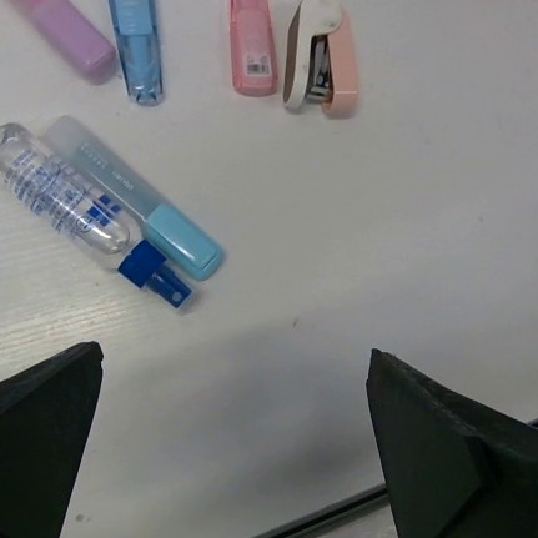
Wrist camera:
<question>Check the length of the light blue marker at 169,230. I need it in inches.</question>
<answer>4.6 in</answer>
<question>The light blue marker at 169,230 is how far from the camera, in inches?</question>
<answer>10.6 in</answer>
